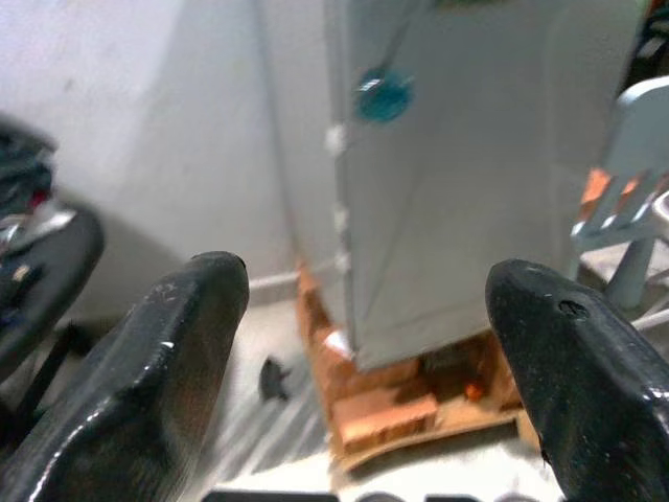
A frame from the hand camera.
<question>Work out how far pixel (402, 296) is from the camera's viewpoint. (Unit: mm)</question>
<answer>674 mm</answer>
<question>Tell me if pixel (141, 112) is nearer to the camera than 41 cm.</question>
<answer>nope</answer>
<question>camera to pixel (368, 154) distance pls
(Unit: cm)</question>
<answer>50.0 cm</answer>
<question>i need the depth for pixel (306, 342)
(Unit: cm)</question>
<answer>108.8 cm</answer>
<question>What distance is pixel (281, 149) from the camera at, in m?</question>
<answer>0.981 m</answer>
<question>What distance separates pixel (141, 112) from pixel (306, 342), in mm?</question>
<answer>656 mm</answer>
